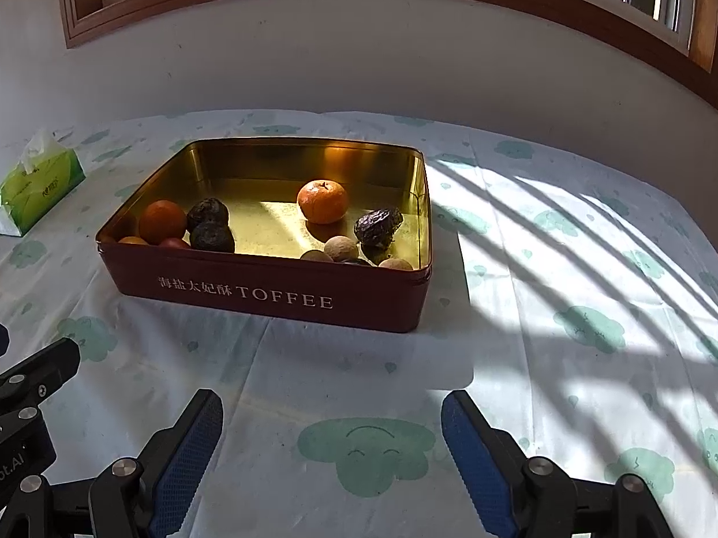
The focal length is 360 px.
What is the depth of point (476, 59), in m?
0.477
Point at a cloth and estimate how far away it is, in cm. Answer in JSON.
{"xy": [585, 311], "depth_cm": 22.9}
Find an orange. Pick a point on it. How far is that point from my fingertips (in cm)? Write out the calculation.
Where the fingertips would meet: at (333, 398), depth ~ 12.9 cm
Orange: at (322, 199), depth ~ 27.6 cm
Forward = object depth - fingertip depth = 27.6 - 12.9 = 14.7 cm
Right of the fingertips ~ -0.8 cm
Down from the fingertips ~ -11.7 cm
Straight-line distance = sqrt(forward**2 + right**2 + down**2) = sqrt(14.7**2 + (-0.8)**2 + (-11.7)**2) = 18.8 cm
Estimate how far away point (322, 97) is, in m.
0.596
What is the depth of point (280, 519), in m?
0.145
